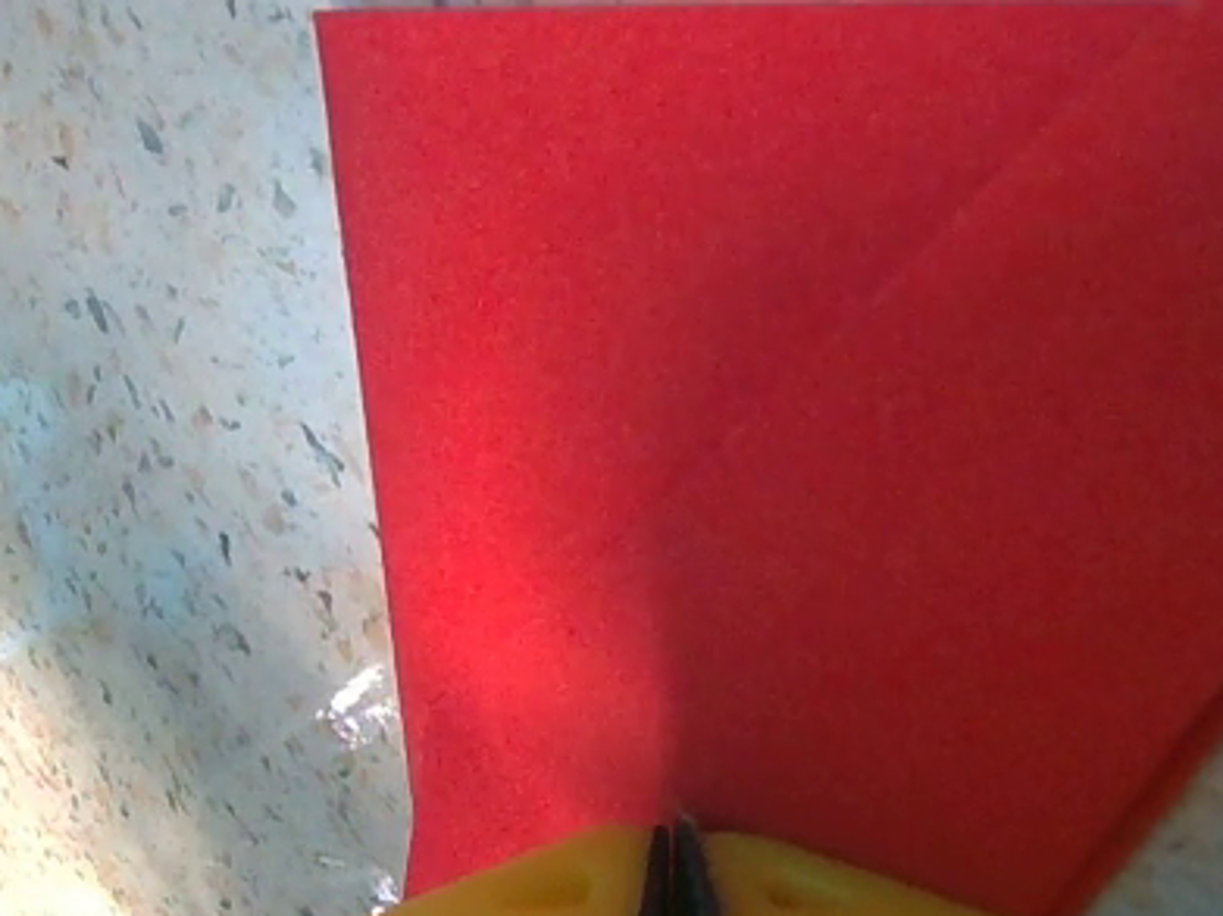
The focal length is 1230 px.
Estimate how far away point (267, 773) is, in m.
0.140
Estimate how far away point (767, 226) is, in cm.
7.1
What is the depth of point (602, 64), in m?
0.075
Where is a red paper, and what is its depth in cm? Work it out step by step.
Pixel: (889, 432)
Endpoints: (943, 8), (1139, 829)
Size in the image = √((1139 − 943)² + (829 − 8)²) = 844 px
True size ≈ 4.5 cm
Depth = focal length × true size / size in the image = 1230 × 4.5 / 844 = 6.6 cm
